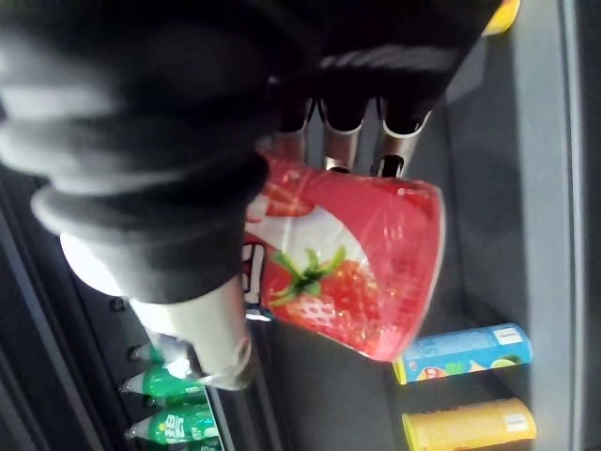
<question>Please tell me the depth of the spot at pixel x=584, y=241 as seen from the camera.</question>
<answer>about 33.5 centimeters</answer>
<question>Find the depth of the spot at pixel x=42, y=342.</question>
<answer>about 50.9 centimeters</answer>
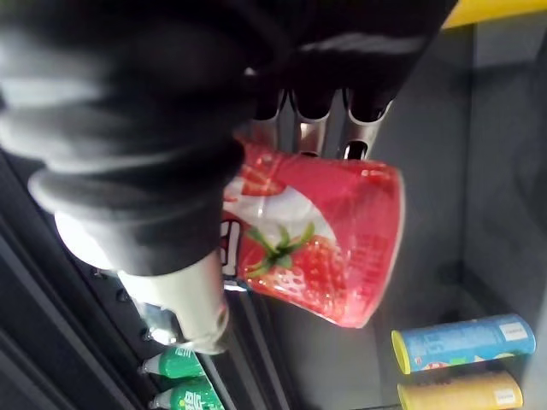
<question>Please tell me the depth of the spot at pixel x=259, y=161 as seen from the camera.</question>
<answer>about 9.9 centimeters</answer>
<question>Find the depth of the spot at pixel x=479, y=300.</question>
<answer>about 51.1 centimeters</answer>
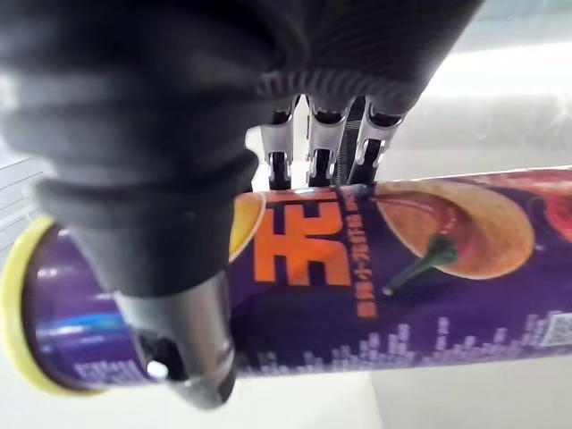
<question>Please tell me the depth of the spot at pixel x=317, y=331 as seen from the camera.</question>
<answer>about 8.4 centimeters</answer>
<question>Find the depth of the spot at pixel x=170, y=352.</question>
<answer>about 6.7 centimeters</answer>
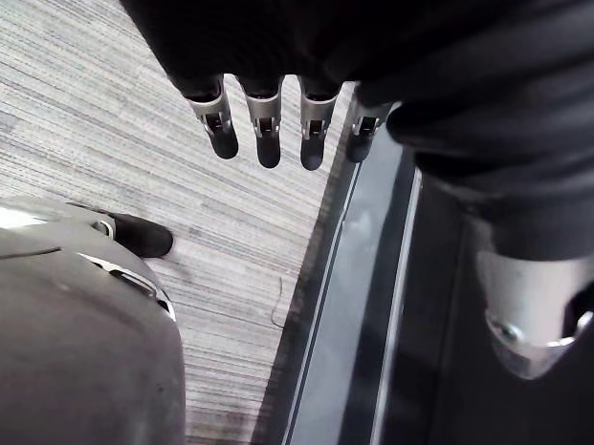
<question>Please tell me the depth of the spot at pixel x=17, y=277 as seen from the camera.</question>
<answer>about 9.3 centimeters</answer>
<question>Find the depth of the spot at pixel x=103, y=261.</question>
<answer>about 15.7 centimeters</answer>
